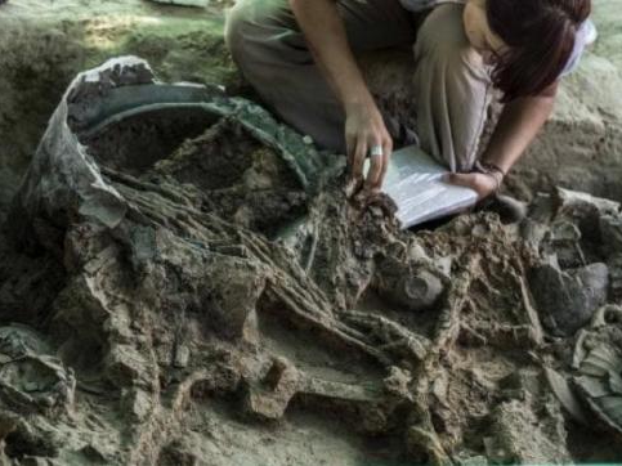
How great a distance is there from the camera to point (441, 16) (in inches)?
125

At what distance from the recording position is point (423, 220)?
3.24 meters

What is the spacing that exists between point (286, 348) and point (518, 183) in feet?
4.23

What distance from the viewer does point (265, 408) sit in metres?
2.49

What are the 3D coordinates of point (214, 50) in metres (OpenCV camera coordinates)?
(-0.30, -0.57, 3.71)

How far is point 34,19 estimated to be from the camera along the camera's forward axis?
3.58m

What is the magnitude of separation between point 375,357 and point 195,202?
23.3 inches

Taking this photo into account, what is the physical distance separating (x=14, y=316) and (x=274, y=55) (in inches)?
44.5

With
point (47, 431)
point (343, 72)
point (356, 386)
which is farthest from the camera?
point (343, 72)

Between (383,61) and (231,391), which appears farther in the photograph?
(383,61)

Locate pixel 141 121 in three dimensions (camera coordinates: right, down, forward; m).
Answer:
(-0.46, -0.30, 3.17)

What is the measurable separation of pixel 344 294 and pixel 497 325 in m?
0.41

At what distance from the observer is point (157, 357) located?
248 centimetres

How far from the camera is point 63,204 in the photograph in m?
2.71

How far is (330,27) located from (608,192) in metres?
1.18

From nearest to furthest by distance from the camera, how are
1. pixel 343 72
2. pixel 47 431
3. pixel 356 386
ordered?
1. pixel 47 431
2. pixel 356 386
3. pixel 343 72

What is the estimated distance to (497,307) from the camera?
3077 mm

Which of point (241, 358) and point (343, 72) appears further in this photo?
point (343, 72)

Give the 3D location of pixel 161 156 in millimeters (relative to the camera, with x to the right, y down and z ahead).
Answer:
(-407, -209, 3221)

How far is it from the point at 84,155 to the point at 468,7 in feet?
3.40

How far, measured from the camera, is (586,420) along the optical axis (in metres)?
2.75

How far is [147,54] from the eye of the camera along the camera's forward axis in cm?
366

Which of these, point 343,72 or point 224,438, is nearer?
point 224,438
